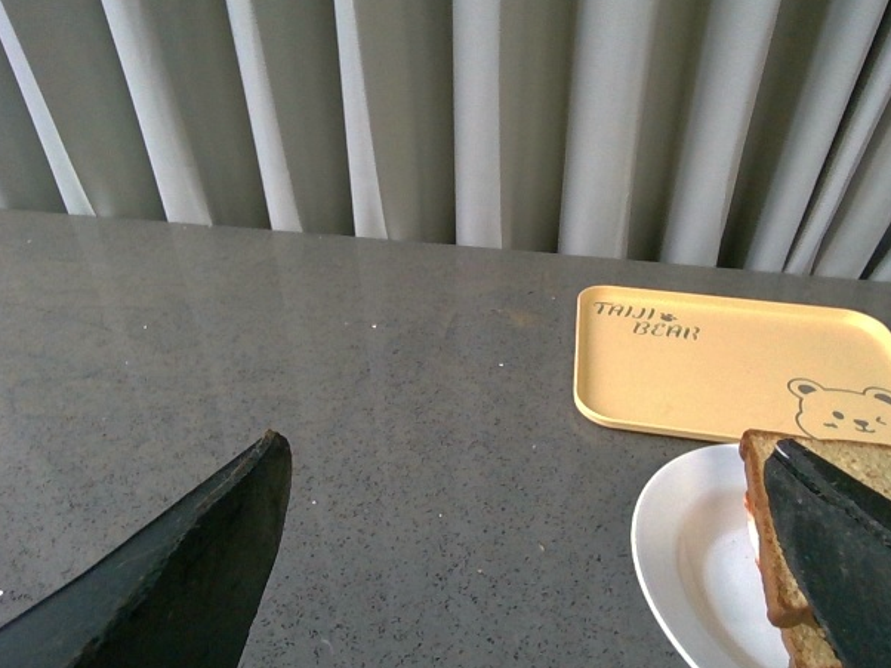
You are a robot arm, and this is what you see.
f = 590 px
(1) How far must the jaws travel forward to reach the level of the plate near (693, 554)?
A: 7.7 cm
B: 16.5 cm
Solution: B
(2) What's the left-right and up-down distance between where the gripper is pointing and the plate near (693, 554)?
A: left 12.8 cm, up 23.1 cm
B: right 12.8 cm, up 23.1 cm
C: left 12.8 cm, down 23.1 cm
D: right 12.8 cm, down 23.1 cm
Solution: D
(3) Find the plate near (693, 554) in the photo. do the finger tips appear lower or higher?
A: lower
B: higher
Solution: B
